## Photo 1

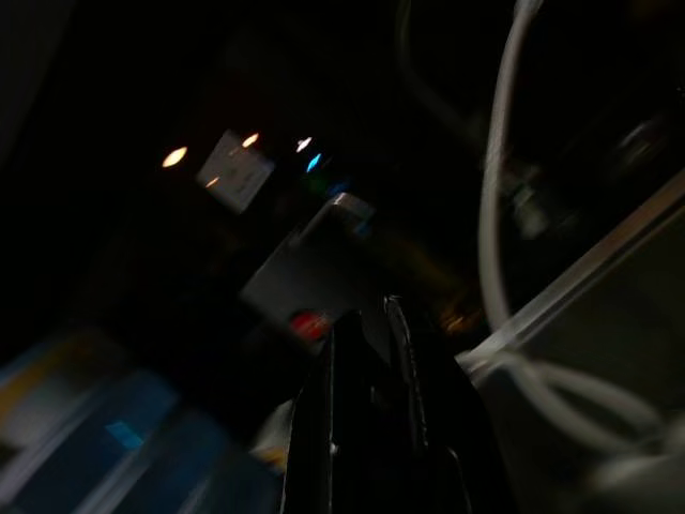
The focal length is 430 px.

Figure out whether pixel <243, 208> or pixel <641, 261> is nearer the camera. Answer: Pixel <641, 261>.
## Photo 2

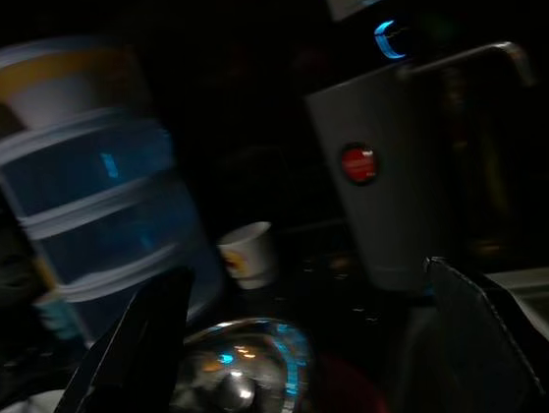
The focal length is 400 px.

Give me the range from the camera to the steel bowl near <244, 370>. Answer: 0.323 meters.
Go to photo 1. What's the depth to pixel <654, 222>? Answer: 0.377 meters.
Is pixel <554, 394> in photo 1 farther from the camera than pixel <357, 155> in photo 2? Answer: No.
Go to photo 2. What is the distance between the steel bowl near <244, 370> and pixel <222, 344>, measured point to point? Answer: 0.035 meters.
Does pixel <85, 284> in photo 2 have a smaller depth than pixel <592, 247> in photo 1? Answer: No.
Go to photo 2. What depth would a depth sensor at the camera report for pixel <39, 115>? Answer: 0.498 meters.
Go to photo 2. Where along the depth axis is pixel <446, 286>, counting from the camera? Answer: 0.098 meters.
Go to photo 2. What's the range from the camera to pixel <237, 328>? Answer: 0.355 meters.
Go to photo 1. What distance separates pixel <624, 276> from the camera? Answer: 0.378 meters.
